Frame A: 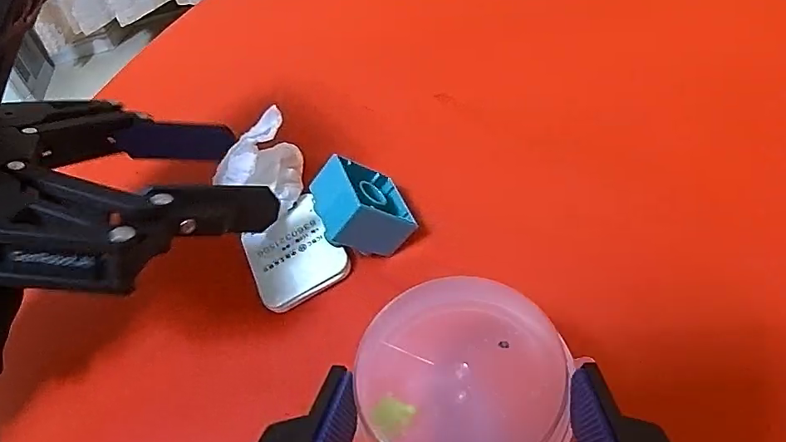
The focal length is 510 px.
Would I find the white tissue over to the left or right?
left

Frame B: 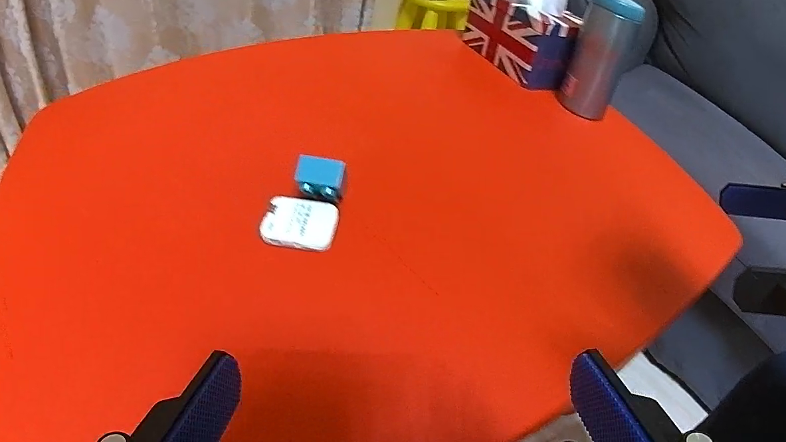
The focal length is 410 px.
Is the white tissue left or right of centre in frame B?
right

